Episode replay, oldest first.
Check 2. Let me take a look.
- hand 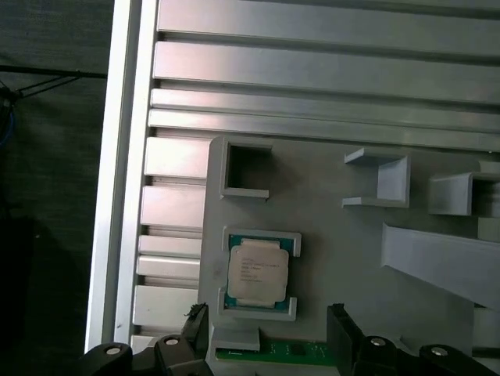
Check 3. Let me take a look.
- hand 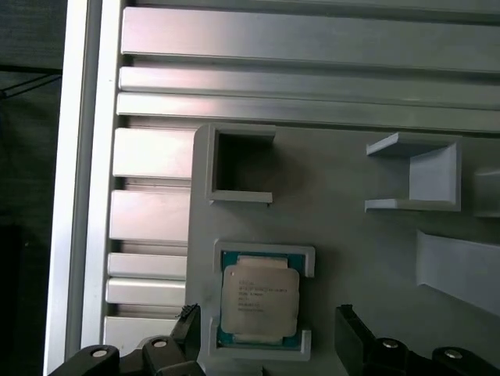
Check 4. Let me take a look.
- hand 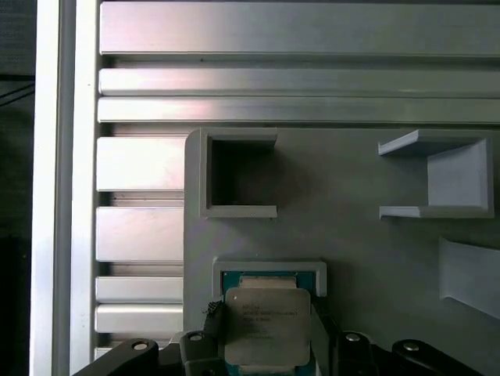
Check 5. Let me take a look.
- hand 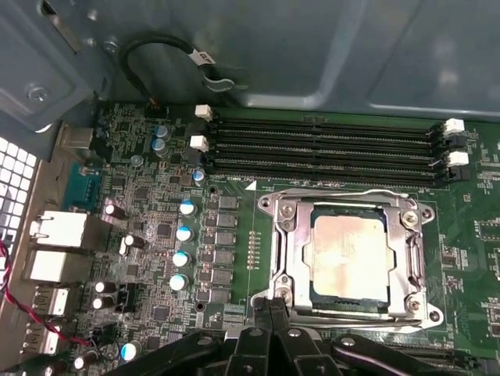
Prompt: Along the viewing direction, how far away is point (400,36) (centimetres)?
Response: 13.9 cm

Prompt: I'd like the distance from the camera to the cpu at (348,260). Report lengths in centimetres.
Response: 16.6 cm

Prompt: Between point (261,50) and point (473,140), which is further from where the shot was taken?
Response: Point (473,140)

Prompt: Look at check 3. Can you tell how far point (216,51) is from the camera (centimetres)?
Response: 20.0 cm

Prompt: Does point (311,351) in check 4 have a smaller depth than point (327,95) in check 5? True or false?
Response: True

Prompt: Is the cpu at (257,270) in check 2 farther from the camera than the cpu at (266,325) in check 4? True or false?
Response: True

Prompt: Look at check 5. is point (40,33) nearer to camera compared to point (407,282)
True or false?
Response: True

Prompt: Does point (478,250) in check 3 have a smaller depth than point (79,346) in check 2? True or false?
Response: True

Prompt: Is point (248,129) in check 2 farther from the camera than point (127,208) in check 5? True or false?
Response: True

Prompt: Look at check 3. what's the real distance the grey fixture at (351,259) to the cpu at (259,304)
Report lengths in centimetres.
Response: 6.3 cm

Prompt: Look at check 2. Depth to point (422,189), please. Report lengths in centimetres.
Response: 24.5 cm

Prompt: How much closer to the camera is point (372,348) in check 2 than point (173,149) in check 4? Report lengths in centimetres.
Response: 7.4 cm

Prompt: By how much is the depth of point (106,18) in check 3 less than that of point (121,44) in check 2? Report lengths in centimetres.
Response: 5.3 cm

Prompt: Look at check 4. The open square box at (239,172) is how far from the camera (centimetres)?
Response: 17.0 cm

